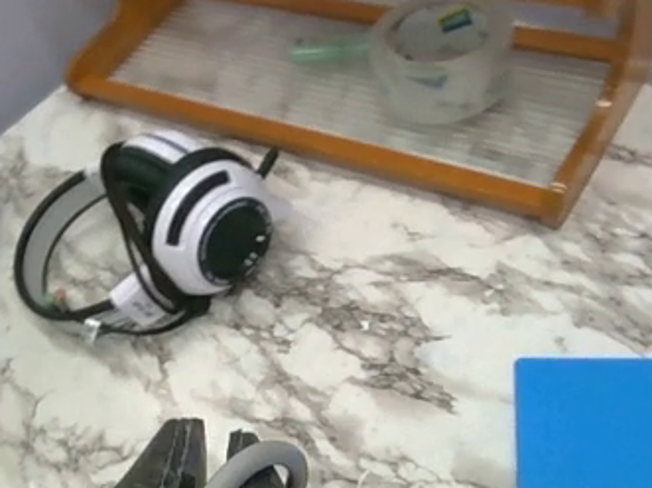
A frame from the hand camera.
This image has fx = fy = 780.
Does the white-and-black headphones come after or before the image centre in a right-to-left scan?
after
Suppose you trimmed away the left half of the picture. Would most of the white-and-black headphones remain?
no
